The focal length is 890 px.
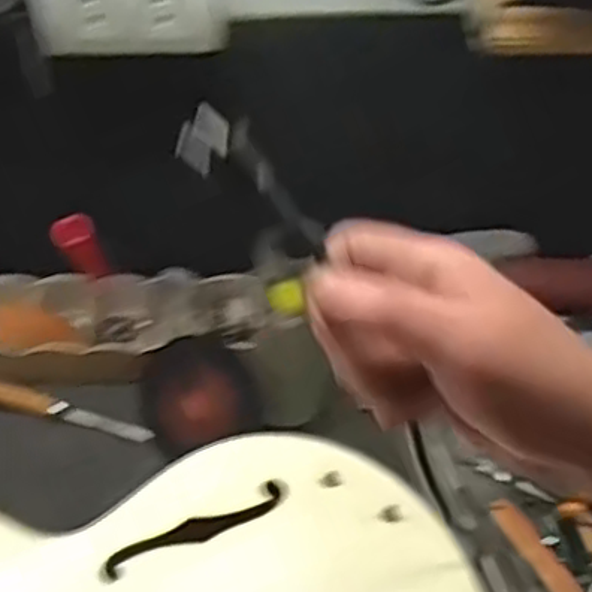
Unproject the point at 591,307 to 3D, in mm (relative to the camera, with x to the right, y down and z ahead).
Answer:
(299, 12, 902)

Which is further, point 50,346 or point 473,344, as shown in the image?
point 50,346

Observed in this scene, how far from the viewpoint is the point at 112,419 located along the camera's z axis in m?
0.85

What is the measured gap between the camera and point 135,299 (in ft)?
2.94

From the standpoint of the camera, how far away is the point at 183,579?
0.65 meters

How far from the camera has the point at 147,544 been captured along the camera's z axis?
26.38 inches

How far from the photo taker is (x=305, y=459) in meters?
0.72

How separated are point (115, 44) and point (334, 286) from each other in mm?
378

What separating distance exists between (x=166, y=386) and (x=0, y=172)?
0.775 ft

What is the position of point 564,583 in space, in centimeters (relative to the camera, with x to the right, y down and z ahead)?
(22.2, 23.8, 71.7)

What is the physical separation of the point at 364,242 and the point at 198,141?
0.267 feet

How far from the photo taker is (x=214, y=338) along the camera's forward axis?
0.80 m

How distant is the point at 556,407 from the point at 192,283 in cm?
55.4

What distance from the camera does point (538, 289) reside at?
89.7 centimetres

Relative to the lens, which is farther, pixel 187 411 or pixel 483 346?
pixel 187 411

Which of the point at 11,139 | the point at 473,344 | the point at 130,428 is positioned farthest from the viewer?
the point at 130,428

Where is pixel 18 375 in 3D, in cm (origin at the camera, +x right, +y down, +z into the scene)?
(-26.0, 7.5, 83.1)

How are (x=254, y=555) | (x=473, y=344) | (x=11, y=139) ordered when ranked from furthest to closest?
(x=11, y=139) → (x=254, y=555) → (x=473, y=344)

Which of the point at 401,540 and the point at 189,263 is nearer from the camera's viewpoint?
the point at 401,540

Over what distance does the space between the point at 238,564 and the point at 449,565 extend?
161 millimetres

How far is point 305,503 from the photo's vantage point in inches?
27.36

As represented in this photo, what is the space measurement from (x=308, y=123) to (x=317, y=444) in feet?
1.10

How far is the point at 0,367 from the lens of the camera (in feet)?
2.71
